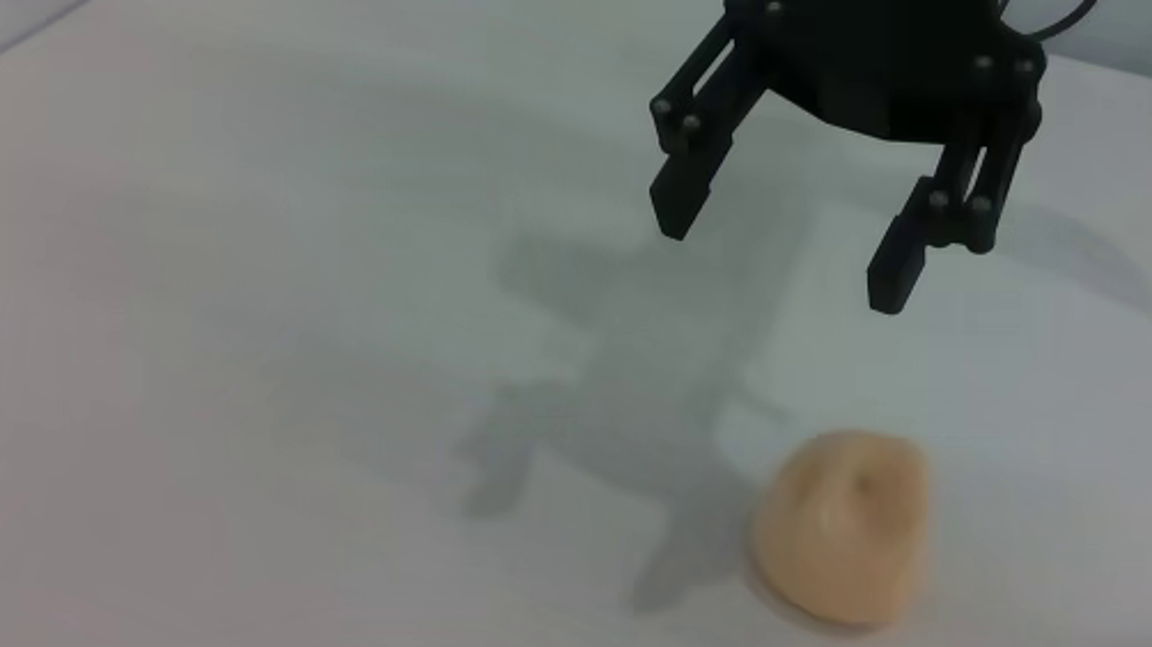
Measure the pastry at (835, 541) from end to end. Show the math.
Actual size ≈ 5.9 cm
Endpoints: (824, 623), (852, 430)
Size in pixels = sqrt((852 - 824)^2 + (623 - 430)^2) = 195 px
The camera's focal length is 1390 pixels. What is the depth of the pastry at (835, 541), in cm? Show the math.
Distance from the camera = focal length * actual size / size in pixels = 1390 * 5.9 / 195 = 42.1 cm
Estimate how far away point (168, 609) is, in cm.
39.1
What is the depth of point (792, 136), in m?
0.720
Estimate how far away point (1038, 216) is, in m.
0.689
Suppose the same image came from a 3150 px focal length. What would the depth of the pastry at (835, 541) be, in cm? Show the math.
Distance from the camera = focal length * actual size / size in pixels = 3150 * 5.9 / 195 = 95.3 cm
